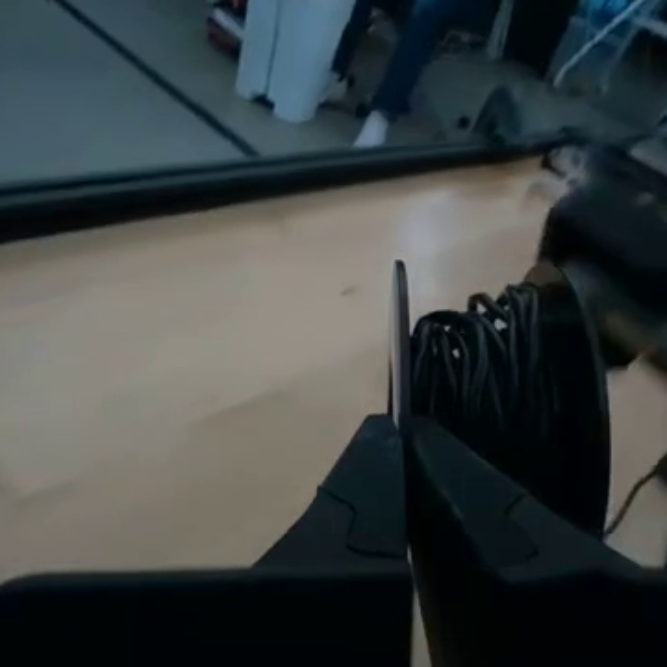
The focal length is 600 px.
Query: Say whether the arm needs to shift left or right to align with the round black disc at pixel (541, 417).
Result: Looks like right.
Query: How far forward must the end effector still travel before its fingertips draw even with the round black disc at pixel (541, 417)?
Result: Approximately 0.7in.
